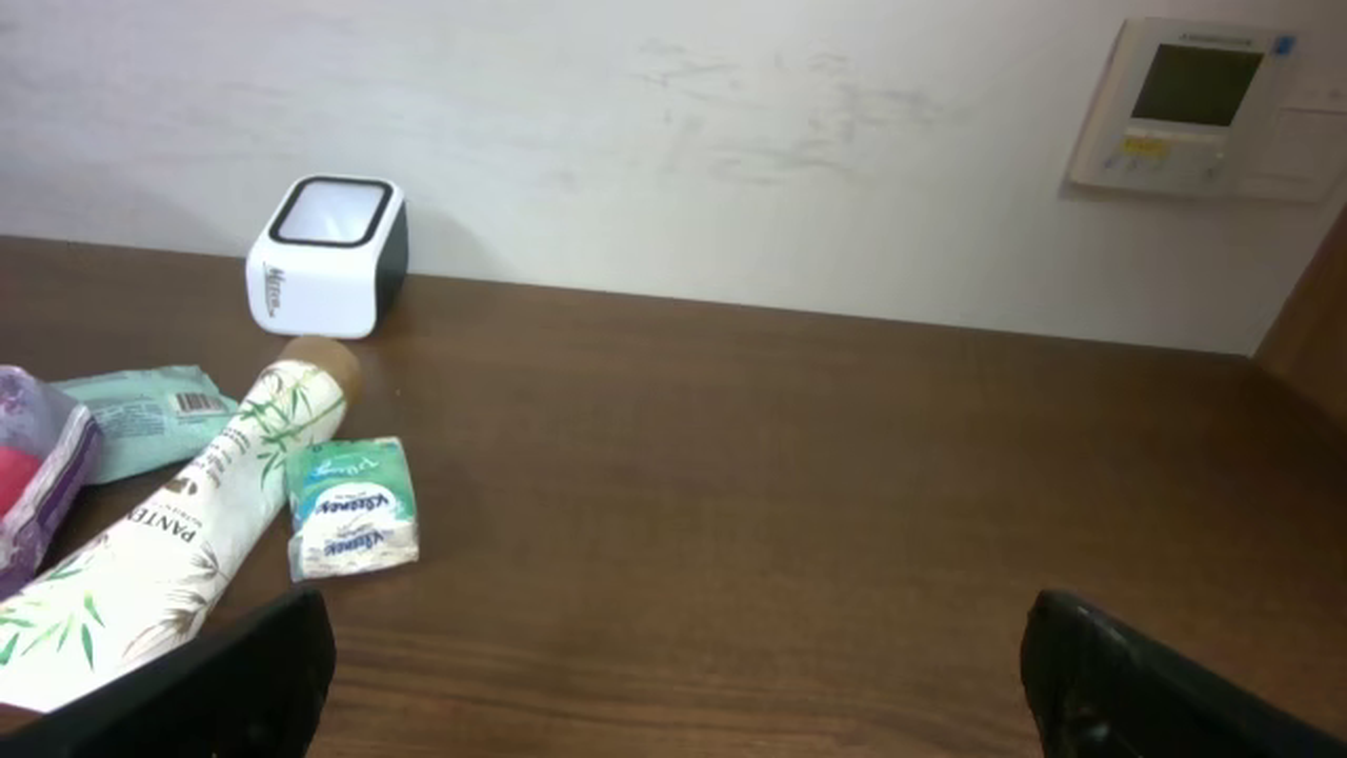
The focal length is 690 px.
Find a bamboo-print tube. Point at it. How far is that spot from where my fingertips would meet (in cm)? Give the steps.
Where the fingertips would meet: pixel (666, 627), depth ≈ 9.5 cm
Bamboo-print tube: pixel (182, 525), depth ≈ 27.5 cm
Ahead = object depth - fingertip depth = 27.5 - 9.5 = 18.0 cm
Right of the fingertips ≈ -19.7 cm
Down from the fingertips ≈ 2.6 cm
Total distance = √(ahead² + right² + down²) = √(18.0² + (-19.7)² + 2.6²) = 26.8 cm
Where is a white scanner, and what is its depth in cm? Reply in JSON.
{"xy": [327, 257], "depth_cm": 47.9}
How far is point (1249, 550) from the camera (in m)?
0.394
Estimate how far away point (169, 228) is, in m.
0.608
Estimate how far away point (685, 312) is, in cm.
60.6
